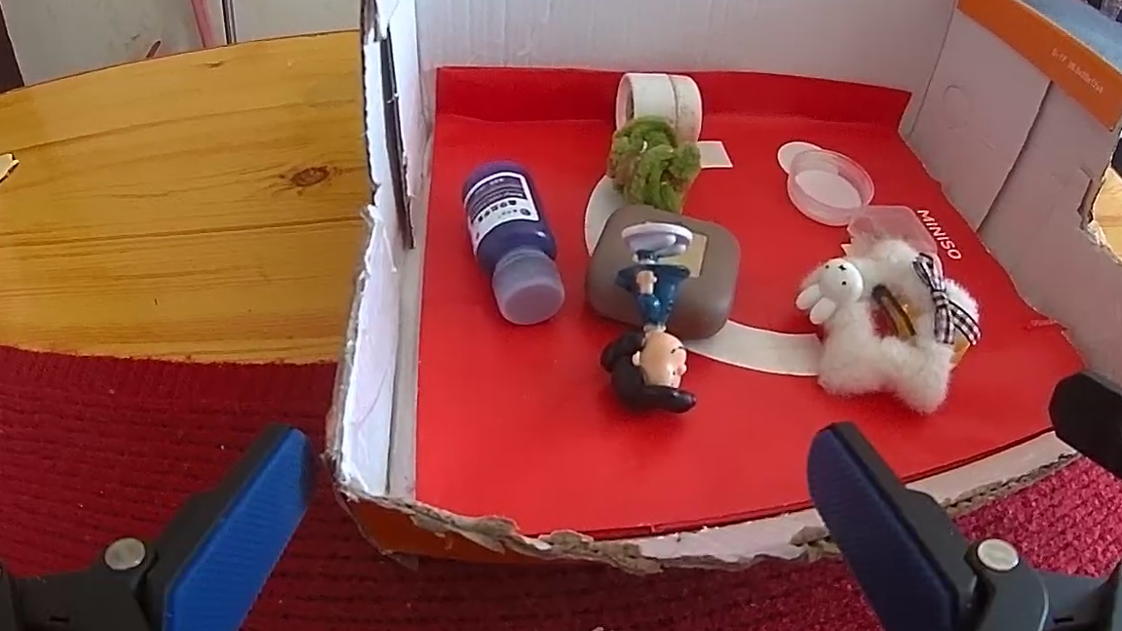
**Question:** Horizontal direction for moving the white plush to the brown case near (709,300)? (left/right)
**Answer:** left

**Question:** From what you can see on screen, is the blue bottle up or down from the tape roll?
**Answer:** down

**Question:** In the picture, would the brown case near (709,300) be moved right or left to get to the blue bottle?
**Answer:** left

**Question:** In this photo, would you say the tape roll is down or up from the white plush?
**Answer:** up

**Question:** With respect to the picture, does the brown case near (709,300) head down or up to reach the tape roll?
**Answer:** up

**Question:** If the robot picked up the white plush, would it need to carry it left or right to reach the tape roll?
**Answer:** left

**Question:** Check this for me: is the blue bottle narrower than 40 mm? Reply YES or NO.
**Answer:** YES

